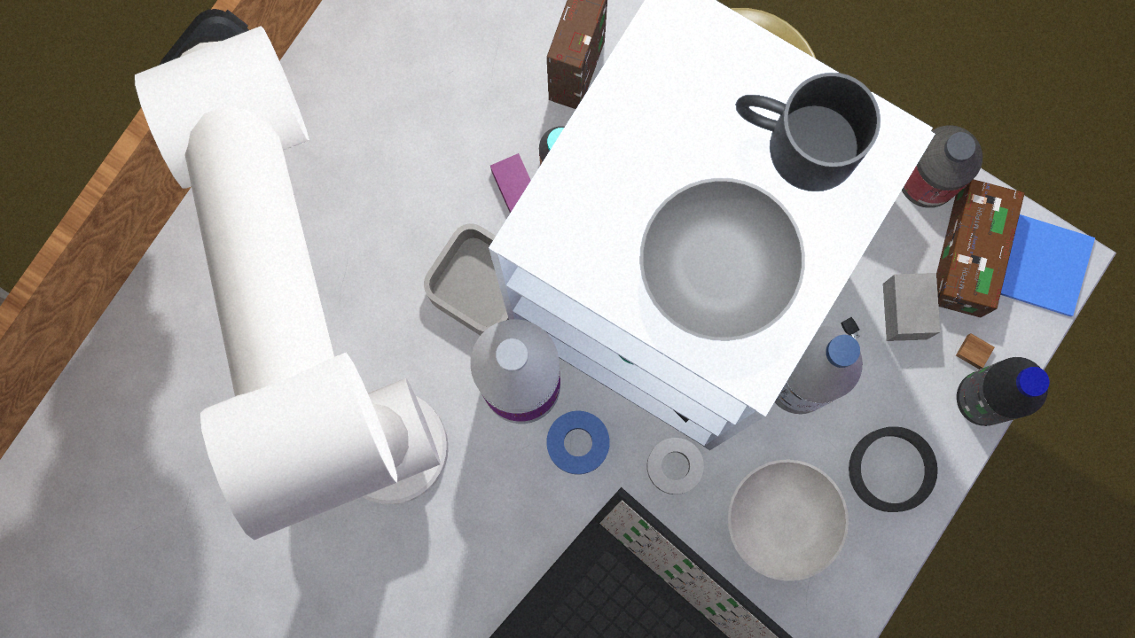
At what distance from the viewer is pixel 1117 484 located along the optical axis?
2.669 metres

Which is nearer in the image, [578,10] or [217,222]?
[217,222]

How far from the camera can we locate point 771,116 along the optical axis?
52.31 inches

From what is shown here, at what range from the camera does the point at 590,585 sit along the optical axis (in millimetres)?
1779

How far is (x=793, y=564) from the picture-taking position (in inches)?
70.22

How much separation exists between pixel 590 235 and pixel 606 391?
0.528 m

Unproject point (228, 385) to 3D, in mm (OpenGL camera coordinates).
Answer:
(-385, -75, -1822)

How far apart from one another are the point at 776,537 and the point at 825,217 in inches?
22.80

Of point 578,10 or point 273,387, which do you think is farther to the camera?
point 578,10

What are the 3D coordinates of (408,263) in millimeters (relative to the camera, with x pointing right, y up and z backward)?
(-182, 63, -1841)

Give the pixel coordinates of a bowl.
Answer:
[787, 520]

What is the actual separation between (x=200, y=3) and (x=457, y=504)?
133.7 cm

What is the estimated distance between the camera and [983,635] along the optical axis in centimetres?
263.6

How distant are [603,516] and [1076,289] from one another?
1.969 feet

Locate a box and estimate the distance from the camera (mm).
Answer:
(575, 50), 1697 mm

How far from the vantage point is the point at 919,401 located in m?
1.819

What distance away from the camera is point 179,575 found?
1794 millimetres

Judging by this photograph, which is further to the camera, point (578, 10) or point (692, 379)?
point (578, 10)

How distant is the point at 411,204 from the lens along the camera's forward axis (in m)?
1.850
